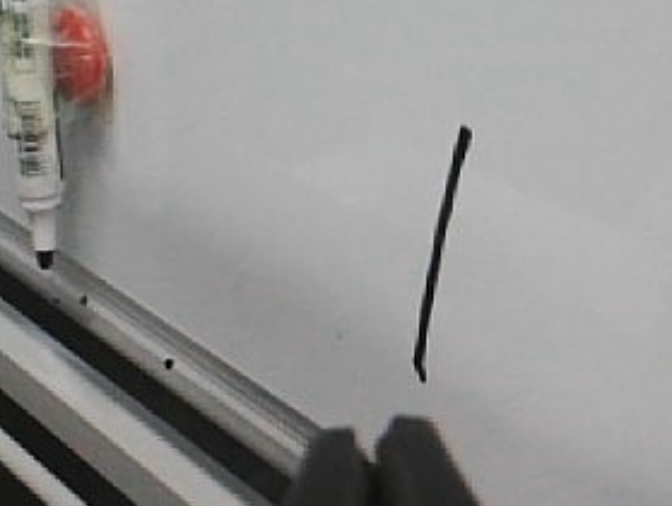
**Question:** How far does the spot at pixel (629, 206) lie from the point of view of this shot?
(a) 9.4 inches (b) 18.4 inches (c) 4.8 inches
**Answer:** a

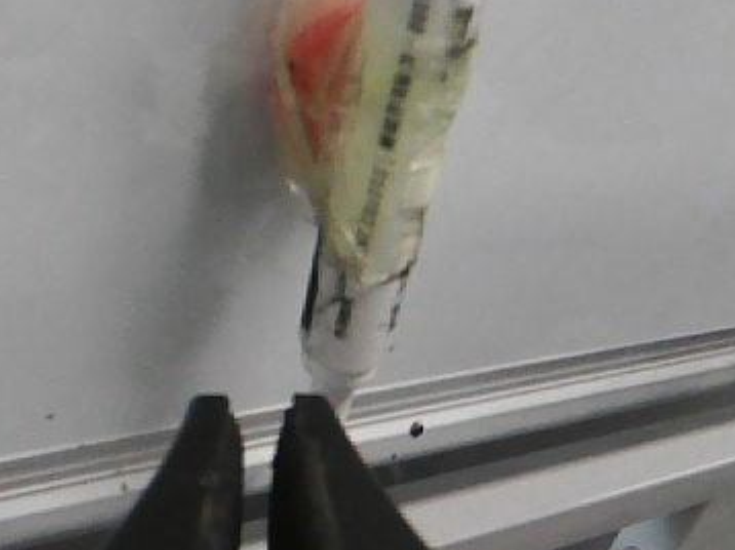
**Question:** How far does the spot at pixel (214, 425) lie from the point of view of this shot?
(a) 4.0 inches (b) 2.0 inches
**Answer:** a

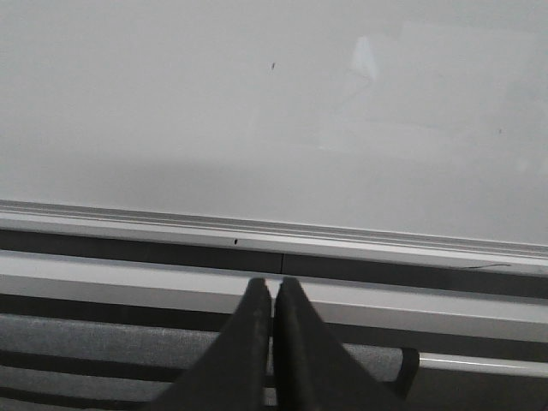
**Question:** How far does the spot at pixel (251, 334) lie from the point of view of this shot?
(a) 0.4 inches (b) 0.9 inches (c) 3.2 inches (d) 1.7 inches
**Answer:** c

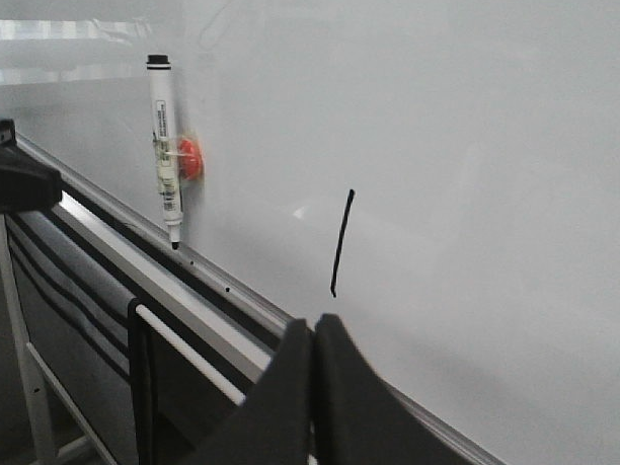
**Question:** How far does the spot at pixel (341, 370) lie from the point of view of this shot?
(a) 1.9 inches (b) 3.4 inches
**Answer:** b

